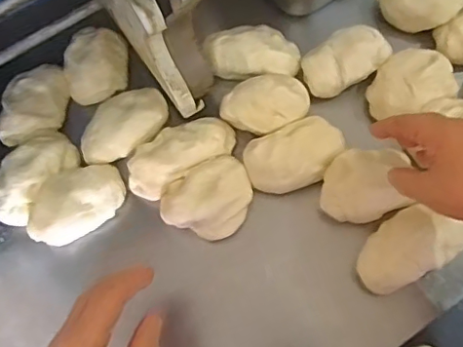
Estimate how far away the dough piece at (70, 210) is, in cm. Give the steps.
Endpoints: (26, 230), (123, 182)
Real size ~ 10.0 cm
Apparent size = sqrt((123 - 26)**2 + (230 - 182)**2) = 108 px
Focal length ~ 550 px
Depth = focal length * real size / apparent size = 550 * 10.0 / 108 = 50.9 cm
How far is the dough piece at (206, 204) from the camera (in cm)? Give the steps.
Endpoints: (160, 199), (252, 199)
Real size ~ 8.4 cm
Apparent size = 252 - 160 = 92 px
Depth = focal length * real size / apparent size = 550 * 8.4 / 92 = 50.2 cm
